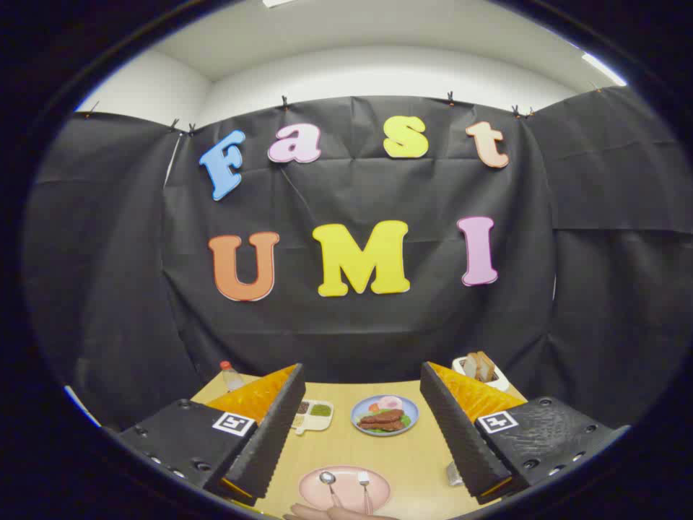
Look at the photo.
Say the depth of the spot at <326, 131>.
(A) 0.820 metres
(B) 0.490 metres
A
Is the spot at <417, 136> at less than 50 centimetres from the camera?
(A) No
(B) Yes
A
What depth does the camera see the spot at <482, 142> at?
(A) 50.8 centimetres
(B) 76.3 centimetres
B
